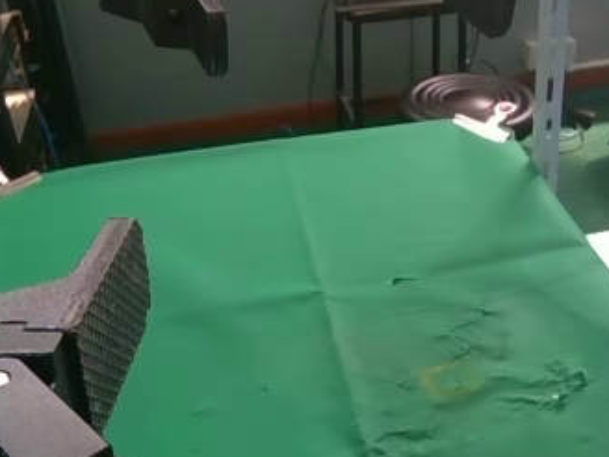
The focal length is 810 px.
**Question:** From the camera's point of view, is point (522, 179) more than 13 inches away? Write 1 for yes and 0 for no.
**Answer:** 1

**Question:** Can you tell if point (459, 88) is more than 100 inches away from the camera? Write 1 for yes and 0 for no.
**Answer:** 0

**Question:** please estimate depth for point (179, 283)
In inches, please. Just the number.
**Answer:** 28.7

